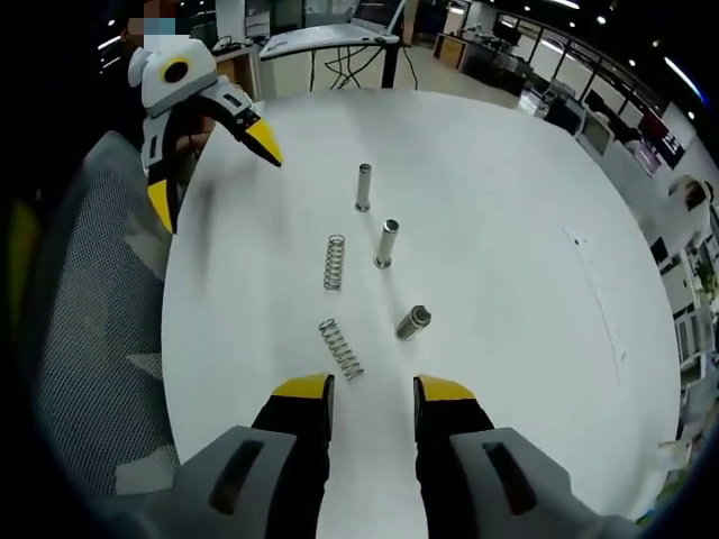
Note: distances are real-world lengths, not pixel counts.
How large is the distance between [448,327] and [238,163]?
1.156ft

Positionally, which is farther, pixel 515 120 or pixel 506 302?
pixel 515 120

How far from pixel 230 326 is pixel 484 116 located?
0.65 metres

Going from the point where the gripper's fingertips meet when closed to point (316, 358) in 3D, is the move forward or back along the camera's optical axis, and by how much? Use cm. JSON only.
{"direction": "forward", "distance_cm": 6.0}

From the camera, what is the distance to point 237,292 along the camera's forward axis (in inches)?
8.05

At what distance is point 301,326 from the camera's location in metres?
0.20

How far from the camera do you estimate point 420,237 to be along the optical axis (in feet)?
0.81

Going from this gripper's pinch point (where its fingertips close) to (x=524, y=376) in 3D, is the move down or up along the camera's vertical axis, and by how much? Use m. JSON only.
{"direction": "down", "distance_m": 0.042}

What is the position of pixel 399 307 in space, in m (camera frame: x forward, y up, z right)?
(0.212, -0.030, 0.028)

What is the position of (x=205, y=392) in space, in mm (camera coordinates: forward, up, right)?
(158, -107, -148)

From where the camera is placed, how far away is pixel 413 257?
0.24 meters

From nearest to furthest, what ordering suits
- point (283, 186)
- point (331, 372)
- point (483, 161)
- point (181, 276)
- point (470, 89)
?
point (331, 372)
point (181, 276)
point (283, 186)
point (483, 161)
point (470, 89)

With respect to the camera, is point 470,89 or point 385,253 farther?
point 470,89

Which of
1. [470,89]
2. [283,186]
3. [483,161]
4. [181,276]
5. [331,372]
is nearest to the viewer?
[331,372]

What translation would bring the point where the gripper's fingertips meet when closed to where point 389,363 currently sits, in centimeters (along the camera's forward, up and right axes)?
(6.3, -1.3, 1.3)

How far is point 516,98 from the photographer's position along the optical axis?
290.6 centimetres

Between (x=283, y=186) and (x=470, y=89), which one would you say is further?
(x=470, y=89)

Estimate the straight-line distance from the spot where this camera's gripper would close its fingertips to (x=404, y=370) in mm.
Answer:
69

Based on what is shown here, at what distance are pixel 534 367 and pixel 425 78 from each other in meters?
3.81

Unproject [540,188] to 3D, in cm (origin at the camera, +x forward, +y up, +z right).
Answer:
(32.8, 15.6, 31.3)

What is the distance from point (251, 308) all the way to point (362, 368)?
4.48 inches

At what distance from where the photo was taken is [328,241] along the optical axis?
0.23 metres

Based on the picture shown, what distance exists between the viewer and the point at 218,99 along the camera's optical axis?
145 mm

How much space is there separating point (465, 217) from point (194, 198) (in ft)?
1.19

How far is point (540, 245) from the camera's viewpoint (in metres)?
0.26

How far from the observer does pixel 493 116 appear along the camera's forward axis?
0.45 m

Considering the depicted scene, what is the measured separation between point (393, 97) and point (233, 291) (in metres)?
0.50
